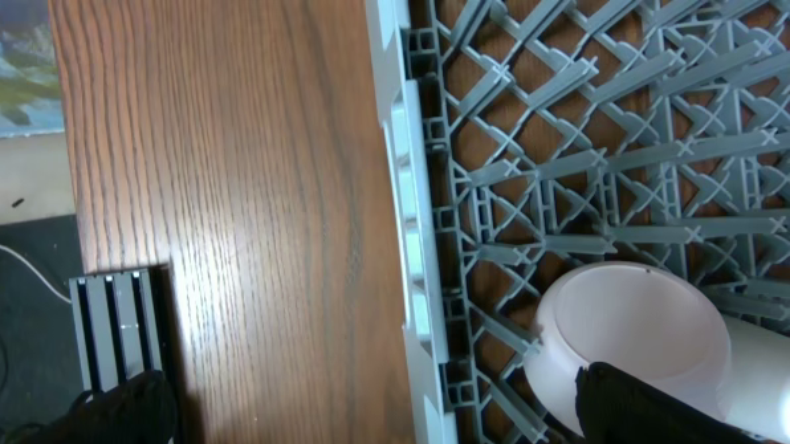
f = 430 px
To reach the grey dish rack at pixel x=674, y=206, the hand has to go right.
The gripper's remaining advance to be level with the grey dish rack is 0.24 m.
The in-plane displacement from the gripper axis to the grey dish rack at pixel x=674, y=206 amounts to 0.23 m to the right and 0.05 m down.
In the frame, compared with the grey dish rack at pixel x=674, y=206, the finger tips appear lower.
